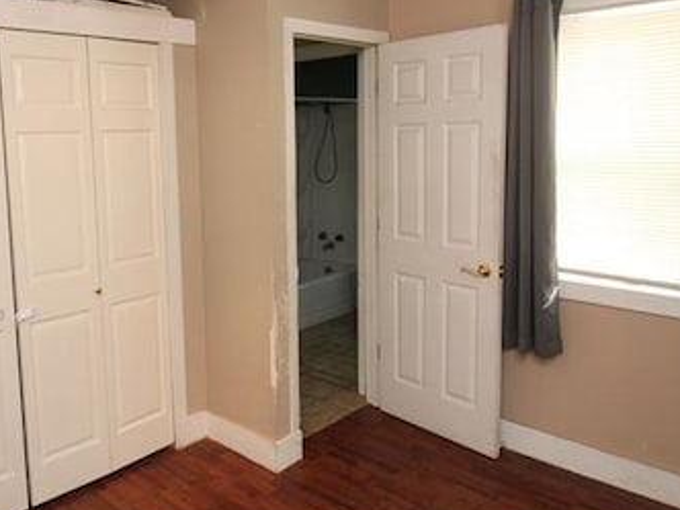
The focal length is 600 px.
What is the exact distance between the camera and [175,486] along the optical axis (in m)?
2.75

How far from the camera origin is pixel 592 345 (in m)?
2.97

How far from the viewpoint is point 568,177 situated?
2976mm

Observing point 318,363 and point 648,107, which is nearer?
point 648,107

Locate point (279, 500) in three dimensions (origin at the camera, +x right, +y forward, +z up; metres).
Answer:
(-0.28, 2.70, -1.08)

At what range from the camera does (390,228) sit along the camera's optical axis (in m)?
3.37

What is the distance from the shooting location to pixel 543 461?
124 inches

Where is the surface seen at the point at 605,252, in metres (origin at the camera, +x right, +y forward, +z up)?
(1.16, 2.94, 0.02)

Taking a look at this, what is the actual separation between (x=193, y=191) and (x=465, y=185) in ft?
4.45

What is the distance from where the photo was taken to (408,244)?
3309mm

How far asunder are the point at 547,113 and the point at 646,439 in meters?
1.47

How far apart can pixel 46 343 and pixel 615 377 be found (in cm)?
252

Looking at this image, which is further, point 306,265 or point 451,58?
point 306,265

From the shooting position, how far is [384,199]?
336cm

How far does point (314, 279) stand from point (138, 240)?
2.77 metres

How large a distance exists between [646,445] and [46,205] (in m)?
2.79

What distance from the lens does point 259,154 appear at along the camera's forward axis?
273 centimetres

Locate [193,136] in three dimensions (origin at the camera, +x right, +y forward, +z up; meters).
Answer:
(-0.76, 2.95, 0.61)

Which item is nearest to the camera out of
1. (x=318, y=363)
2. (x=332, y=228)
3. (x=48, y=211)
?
(x=48, y=211)

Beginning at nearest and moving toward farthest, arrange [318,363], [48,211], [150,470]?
[48,211] → [150,470] → [318,363]

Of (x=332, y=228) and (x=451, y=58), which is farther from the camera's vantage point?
(x=332, y=228)

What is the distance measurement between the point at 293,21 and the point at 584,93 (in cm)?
135

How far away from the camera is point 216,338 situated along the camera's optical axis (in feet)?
10.2
